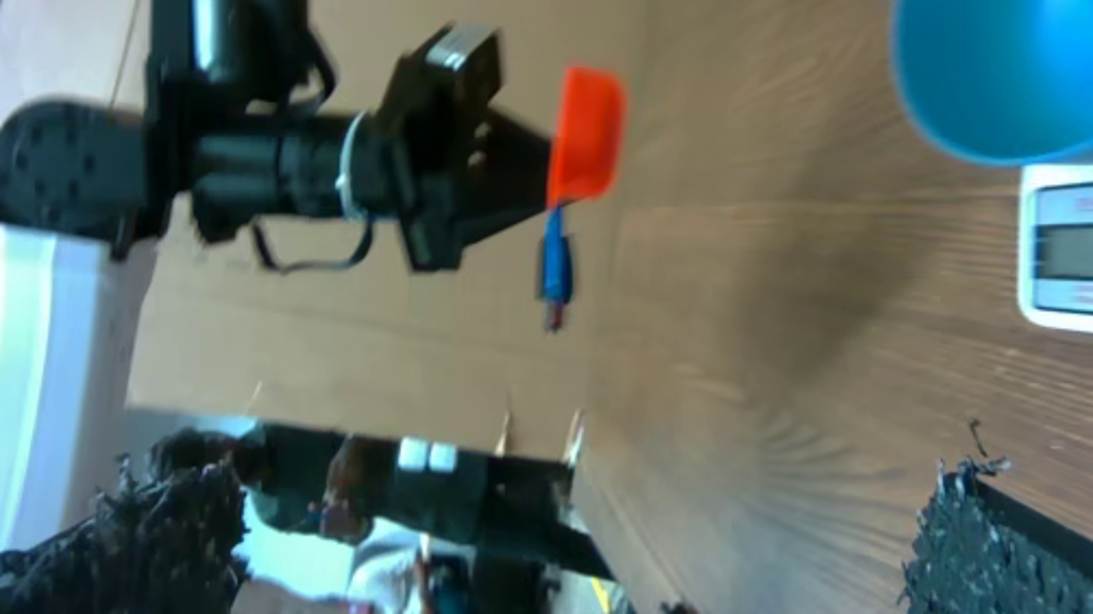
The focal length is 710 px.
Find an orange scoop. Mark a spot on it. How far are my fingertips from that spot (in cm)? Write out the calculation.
Where the fingertips would meet: pixel (585, 507), depth ≈ 9.5 cm
Orange scoop: pixel (595, 96), depth ≈ 31.8 cm
Forward = object depth - fingertip depth = 31.8 - 9.5 = 22.3 cm
Right of the fingertips ≈ 0.4 cm
Down from the fingertips ≈ -10.2 cm
Total distance = sqrt(forward^2 + right^2 + down^2) = sqrt(22.3^2 + 0.4^2 + (-10.2)^2) = 24.5 cm
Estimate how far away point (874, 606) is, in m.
0.397
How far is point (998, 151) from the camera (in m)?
0.257
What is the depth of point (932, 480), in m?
0.376
